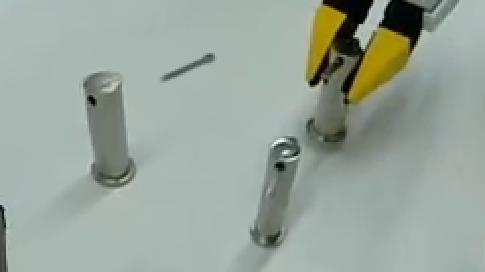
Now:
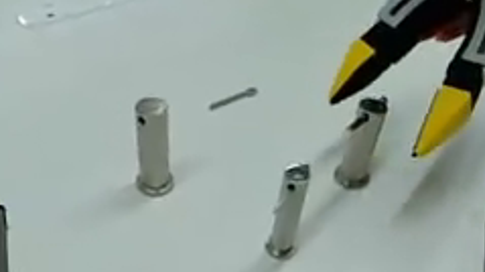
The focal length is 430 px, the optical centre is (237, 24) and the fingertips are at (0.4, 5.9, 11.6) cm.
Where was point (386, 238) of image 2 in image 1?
[368, 208]
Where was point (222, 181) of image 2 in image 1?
[188, 162]
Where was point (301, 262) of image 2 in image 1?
[289, 247]
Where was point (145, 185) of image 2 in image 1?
[102, 175]
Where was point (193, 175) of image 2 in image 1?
[155, 158]
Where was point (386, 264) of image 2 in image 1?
[371, 239]
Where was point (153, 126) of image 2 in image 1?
[106, 106]
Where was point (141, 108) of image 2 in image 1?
[90, 86]
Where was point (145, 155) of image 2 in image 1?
[99, 139]
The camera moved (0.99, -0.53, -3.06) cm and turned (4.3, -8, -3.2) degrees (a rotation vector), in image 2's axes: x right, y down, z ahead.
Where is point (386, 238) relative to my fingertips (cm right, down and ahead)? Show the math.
In image 1: (368, 208)
Lens distortion: too large to triangulate
Depth ≈ 24.0 cm
Right of the camera ≈ 9.6 cm
Down from the camera ≈ 13.7 cm
Offset = (right, down, depth) - fingertips = (9.6, 13.7, 24.0) - (0.4, 5.9, 11.6) = (9.2, 7.8, 12.4) cm
Is that point where the fingertips would close? no
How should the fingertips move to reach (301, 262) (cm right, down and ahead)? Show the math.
In image 1: (289, 247)
Lens distortion: too large to triangulate
Depth ≈ 22.3 cm
Right of the camera ≈ 3.8 cm
Down from the camera ≈ 14.0 cm
Offset = (right, down, depth) - fingertips = (3.8, 14.0, 22.3) - (0.4, 5.9, 11.6) = (3.4, 8.1, 10.7) cm
Is that point where the fingertips would close? no
